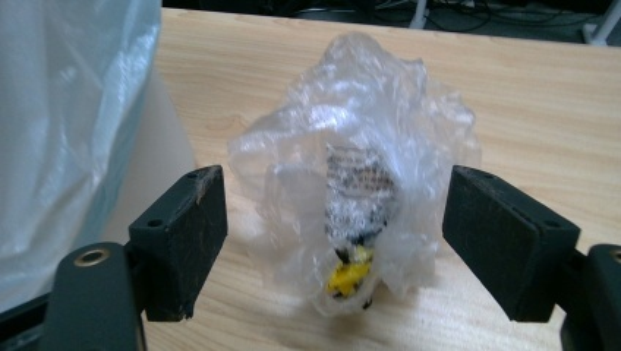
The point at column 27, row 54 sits 7.1 cm from the camera.
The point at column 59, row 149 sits 8.2 cm from the camera.
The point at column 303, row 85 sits 13.5 cm from the camera.
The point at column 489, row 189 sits 8.2 cm from the camera.
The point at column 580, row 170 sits 18.8 cm from the camera.
